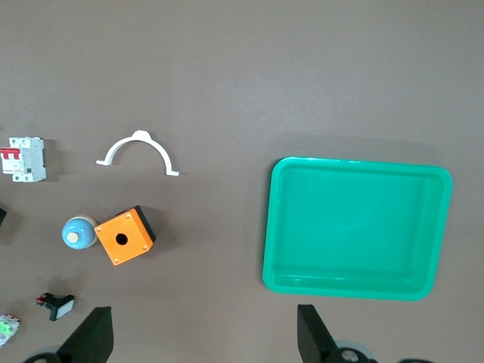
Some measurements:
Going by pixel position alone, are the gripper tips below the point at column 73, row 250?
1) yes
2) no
1)
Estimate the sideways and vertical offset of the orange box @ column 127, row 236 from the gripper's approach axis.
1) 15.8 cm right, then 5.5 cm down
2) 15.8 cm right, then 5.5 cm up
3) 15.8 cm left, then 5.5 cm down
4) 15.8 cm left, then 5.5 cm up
3)
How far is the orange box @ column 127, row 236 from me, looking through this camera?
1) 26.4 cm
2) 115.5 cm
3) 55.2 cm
3)
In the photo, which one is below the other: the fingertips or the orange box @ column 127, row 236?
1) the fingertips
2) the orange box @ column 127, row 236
1)
